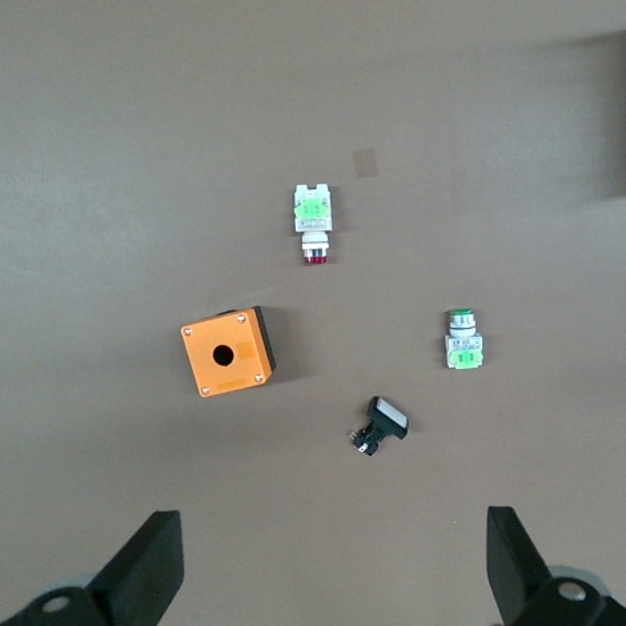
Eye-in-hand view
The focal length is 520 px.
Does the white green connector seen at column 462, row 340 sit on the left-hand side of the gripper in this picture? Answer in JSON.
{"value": false}
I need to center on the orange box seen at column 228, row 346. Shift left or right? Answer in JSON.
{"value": "left"}
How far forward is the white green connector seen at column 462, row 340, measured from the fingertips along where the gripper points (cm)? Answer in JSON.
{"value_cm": 39.8}
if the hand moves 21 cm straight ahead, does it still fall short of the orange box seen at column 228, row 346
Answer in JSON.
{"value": true}
